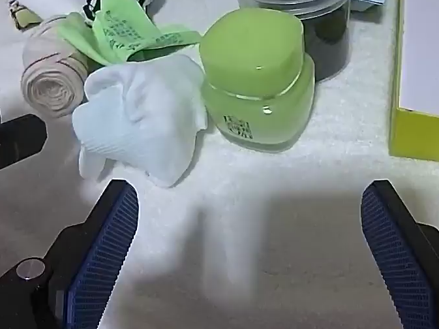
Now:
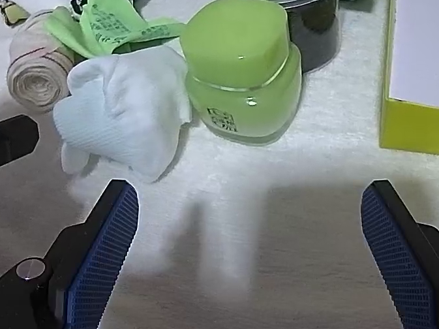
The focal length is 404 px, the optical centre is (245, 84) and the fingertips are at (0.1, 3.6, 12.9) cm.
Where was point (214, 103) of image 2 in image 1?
[230, 111]
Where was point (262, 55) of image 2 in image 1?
[279, 65]
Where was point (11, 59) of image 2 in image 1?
[25, 64]
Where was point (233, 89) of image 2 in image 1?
[249, 97]
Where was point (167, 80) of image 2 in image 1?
[183, 88]
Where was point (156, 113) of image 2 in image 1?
[174, 120]
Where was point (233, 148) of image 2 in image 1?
[247, 154]
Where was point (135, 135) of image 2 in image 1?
[152, 141]
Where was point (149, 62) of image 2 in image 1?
[166, 70]
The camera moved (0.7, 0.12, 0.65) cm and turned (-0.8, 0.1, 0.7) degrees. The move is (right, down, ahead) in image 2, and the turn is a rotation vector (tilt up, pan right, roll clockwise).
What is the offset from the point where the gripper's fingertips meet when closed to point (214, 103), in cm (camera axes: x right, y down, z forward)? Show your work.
Match in image 1: (230, 111)
Lens distortion: small
Corrected for the turn = (230, 111) rotated by (0.8, -0.1, -0.7) degrees = (230, 106)
Shift in x = 230 - 214 = 16 px
Pixels from centre = 230 - 245 = -15 px
Depth = (focal length * move right - pixels from centre * move ahead) / shift = (404 * 0.7 - (-15) * 0.65) / 16 = (282.8 - (-9.75)) / 16 = 292.55 / 16 = 18.3 cm
Right of the camera = (x - centre x) * depth / focal length = (214 - 245) * 18.3 / 404 = -1.4 cm
Down from the camera = (y - centre y) * depth / focal length = (103 - 84) * 18.3 / 404 = 0.9 cm
From the fingertips = (right, down, depth) - fingertips = (-1.4, 0.9, 18.3) - (0.1, 3.6, 12.9) = (-1.5, -2.7, 5.4) cm
Would closing now pinch that exact spot? no
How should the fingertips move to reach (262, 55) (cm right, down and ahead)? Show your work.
Match in image 1: (279, 65)
Lens distortion: small
Corrected for the turn = (279, 65) rotated by (0.8, -0.1, -0.7) degrees = (278, 59)
Shift in x = 278 - 262 = 16 px
Pixels from centre = 278 - 245 = 33 px
Depth = (focal length * move right - pixels from centre * move ahead) / shift = (404 * 0.7 - 33 * 0.65) / 16 = (282.8 - 21.45) / 16 = 261.35 / 16 = 16.3 cm
Right of the camera = (x - centre x) * depth / focal length = (262 - 245) * 16.3 / 404 = 0.7 cm
Down from the camera = (y - centre y) * depth / focal length = (55 - 84) * 16.3 / 404 = -1.2 cm
From the fingertips = (right, down, depth) - fingertips = (0.7, -1.2, 16.3) - (0.1, 3.6, 12.9) = (0.6, -4.8, 3.4) cm
Would closing now pinch that exact spot? no
